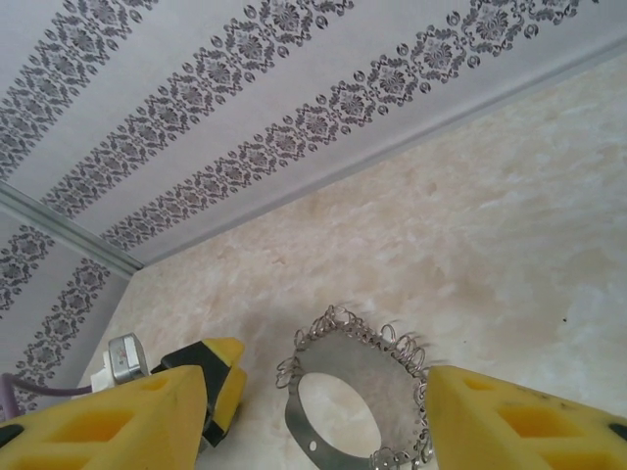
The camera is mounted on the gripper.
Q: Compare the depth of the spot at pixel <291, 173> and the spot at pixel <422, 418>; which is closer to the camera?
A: That's the spot at pixel <422, 418>.
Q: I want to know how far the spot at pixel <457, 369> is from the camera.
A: 8.6 cm or so.
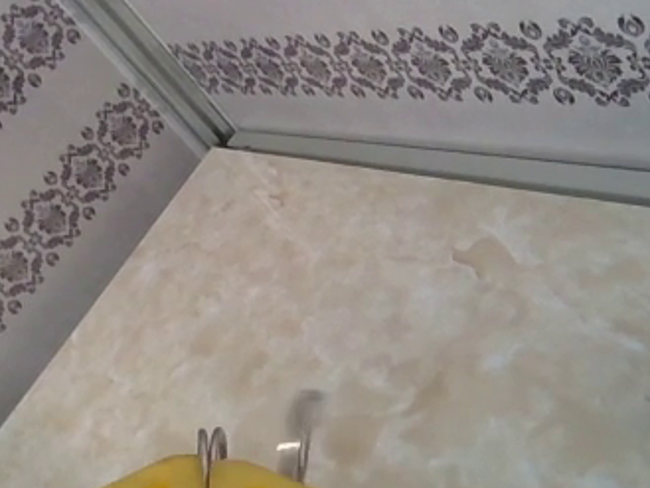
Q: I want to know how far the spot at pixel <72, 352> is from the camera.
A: 70.6 cm or so.
